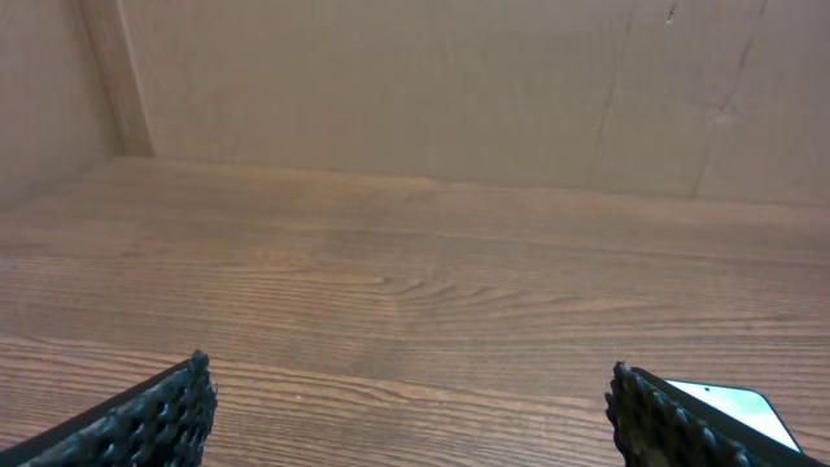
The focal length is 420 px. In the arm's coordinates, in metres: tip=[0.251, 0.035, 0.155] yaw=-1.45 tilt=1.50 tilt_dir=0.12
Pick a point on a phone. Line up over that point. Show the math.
Phone: at (735, 401)
Spot straight below the gripper: below the image
Error right in the image ~ 0.225 m
Error up in the image ~ 0.124 m
Image right, in the arm's axes = (cos(yaw), sin(yaw)) = (cos(-1.45), sin(-1.45)) = (0.121, -0.993)
Image up, in the arm's axes = (-sin(yaw), cos(yaw)) = (0.993, 0.121)
Move = error right * image right + error up * image up = 0.225 * (0.121, -0.993) + 0.124 * (0.993, 0.121) = (0.150, -0.208) m
Target = tip + move = (0.251, 0.035) + (0.150, -0.208) = (0.401, -0.173) m
Distance to move = sqrt(0.150**2 + (-0.208)**2) = 0.256 m
Lined up before the move (within 0.02 m)? 0.256 >= 0.02, so no
